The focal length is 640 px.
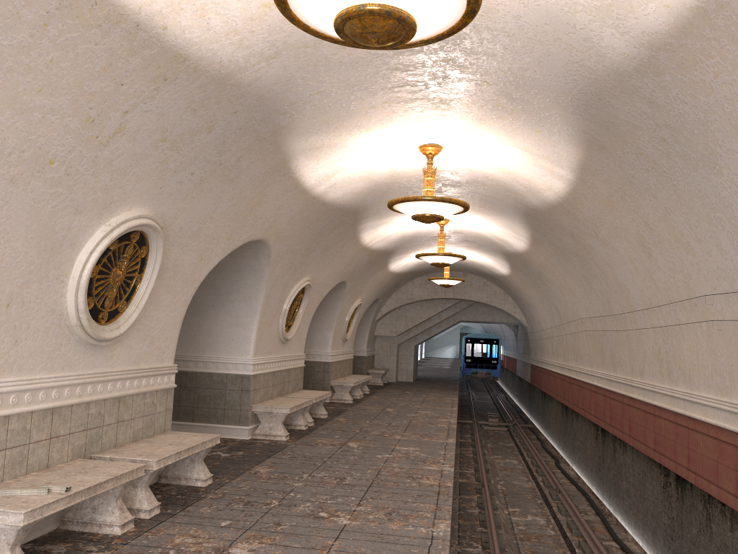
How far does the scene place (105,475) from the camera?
484 cm

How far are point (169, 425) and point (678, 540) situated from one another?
5886mm

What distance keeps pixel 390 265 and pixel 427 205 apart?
9.57 m

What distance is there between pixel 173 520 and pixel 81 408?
4.05 ft

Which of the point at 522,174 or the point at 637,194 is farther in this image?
the point at 522,174

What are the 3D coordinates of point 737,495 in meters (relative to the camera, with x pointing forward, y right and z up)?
(5.54, 3.20, -1.90)

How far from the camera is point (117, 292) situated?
225 inches

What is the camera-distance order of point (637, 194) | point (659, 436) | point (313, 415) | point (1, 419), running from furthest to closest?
point (313, 415) > point (659, 436) > point (637, 194) > point (1, 419)

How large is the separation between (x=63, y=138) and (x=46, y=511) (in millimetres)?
2409

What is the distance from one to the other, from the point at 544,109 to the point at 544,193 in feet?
8.85

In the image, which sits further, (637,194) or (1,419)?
(637,194)

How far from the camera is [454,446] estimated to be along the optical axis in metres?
10.0

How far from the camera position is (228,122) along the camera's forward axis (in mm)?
5570

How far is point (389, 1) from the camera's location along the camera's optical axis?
2.86 metres

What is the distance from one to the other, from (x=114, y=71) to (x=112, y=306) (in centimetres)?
233

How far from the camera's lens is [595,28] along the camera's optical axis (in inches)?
166

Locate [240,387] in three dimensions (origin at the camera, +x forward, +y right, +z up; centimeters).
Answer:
(982, -198, -170)

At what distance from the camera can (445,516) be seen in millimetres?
5994

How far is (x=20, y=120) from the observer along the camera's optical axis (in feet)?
12.6

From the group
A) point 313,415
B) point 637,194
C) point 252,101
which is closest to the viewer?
point 252,101

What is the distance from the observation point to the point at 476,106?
6356 millimetres

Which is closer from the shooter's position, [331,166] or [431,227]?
[331,166]

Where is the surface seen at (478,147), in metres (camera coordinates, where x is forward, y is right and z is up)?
(7.66, 1.32, 1.55)
